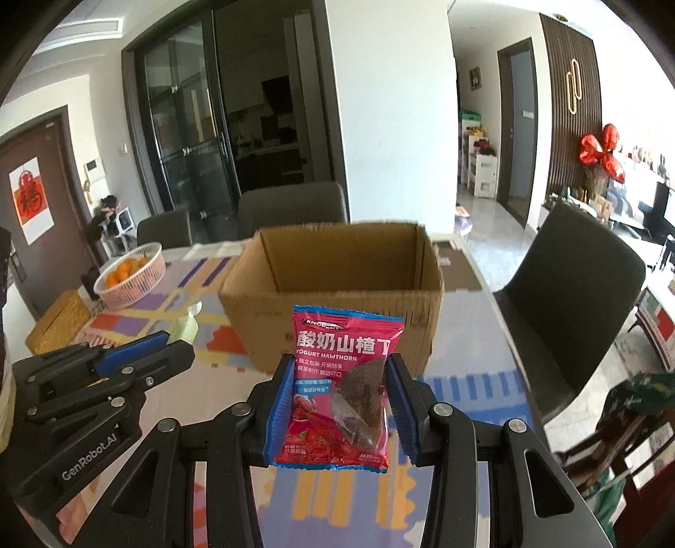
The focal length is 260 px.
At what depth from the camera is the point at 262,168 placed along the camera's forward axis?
10.361ft

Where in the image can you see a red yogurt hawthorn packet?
[342, 384]

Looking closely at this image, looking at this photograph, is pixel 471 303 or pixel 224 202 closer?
pixel 471 303

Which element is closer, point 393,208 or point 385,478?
point 385,478

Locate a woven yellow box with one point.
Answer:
(57, 325)

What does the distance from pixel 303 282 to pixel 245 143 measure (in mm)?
3755

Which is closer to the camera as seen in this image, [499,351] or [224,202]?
[499,351]

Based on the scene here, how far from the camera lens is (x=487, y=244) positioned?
79.90 inches

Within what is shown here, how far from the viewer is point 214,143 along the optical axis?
1.353m

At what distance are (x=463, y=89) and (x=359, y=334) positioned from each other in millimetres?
5001

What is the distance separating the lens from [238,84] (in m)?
2.524

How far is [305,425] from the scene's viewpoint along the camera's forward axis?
9.9 cm

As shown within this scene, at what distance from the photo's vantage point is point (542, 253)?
0.565m

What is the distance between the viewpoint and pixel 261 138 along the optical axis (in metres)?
3.158

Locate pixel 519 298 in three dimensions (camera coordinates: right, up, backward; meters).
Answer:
(0.549, -0.026, -0.667)

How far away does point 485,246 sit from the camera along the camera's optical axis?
6.546ft

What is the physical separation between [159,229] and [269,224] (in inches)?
18.93

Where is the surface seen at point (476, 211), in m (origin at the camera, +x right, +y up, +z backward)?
(1.569, 0.919, -2.637)

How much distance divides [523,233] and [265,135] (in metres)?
3.509
